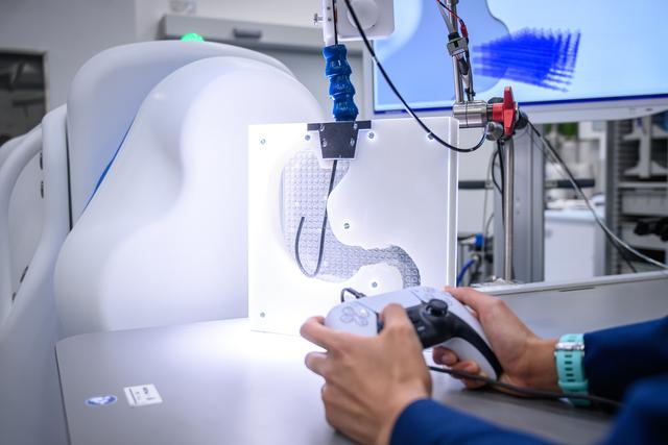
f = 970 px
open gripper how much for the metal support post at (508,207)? 0.015 metres
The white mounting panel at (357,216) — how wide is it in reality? 0.275 metres
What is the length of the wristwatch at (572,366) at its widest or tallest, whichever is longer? 0.068 metres
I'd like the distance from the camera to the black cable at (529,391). 0.912 metres
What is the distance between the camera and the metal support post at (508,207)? 1.401 metres
